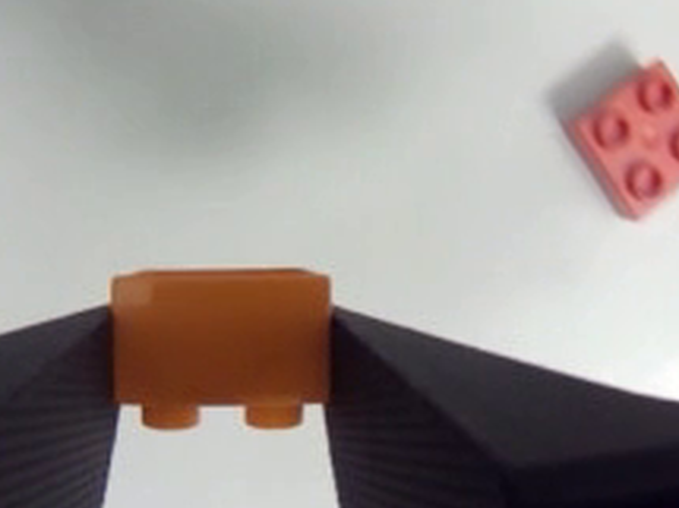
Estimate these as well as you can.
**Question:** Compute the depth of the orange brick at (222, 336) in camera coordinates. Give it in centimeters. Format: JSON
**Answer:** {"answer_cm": 10}

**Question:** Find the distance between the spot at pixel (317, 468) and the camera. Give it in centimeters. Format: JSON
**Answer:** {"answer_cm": 22}

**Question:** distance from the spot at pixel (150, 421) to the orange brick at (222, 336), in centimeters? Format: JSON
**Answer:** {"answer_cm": 2}

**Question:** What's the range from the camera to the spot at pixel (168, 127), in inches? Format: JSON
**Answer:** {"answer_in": 8}

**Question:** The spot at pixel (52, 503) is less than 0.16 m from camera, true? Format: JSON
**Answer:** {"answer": true}

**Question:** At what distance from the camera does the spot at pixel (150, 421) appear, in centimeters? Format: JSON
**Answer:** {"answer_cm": 11}

